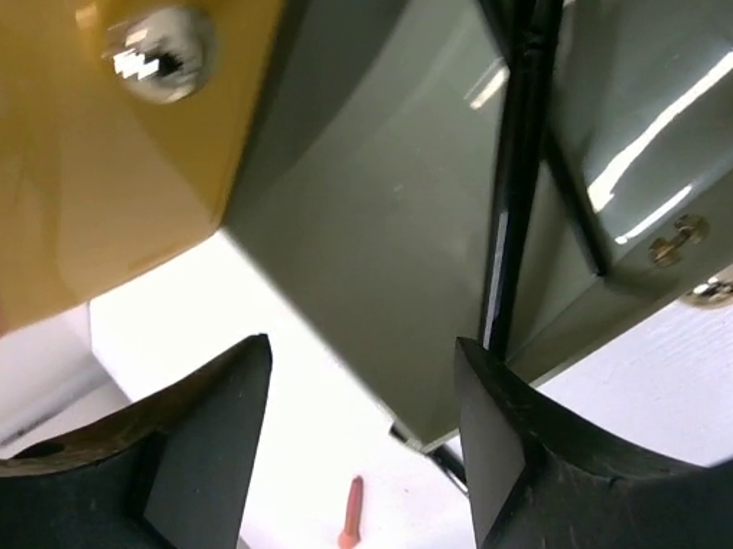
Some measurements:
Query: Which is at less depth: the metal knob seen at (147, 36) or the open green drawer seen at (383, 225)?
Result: Should be the metal knob.
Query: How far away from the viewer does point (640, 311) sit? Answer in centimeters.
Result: Maybe 12.6 centimeters.
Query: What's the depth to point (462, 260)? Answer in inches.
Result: Depth: 8.3 inches.
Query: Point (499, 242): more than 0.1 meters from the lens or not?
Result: yes
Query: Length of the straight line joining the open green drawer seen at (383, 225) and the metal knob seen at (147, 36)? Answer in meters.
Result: Best guess: 0.122 meters.
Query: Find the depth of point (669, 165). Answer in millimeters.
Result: About 173 millimeters.
